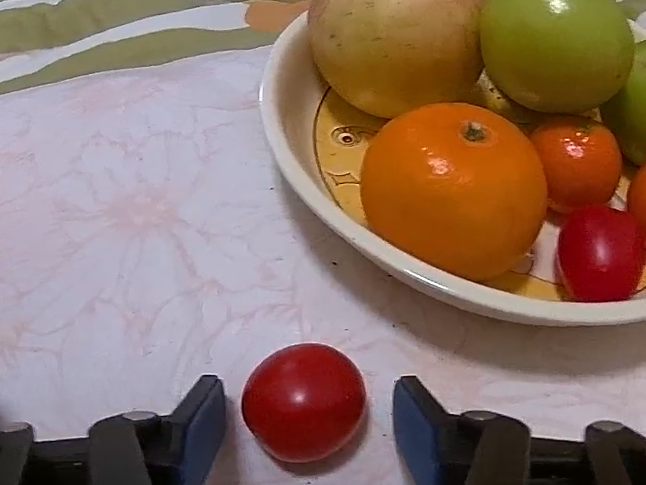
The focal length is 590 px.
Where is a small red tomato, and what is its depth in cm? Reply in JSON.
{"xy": [302, 403], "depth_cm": 12.8}
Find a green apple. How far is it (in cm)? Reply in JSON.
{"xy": [555, 38], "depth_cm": 16.9}
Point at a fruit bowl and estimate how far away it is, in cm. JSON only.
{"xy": [319, 137], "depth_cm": 22.5}
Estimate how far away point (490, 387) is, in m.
0.167
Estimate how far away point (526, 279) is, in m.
0.183
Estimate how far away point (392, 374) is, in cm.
17.1
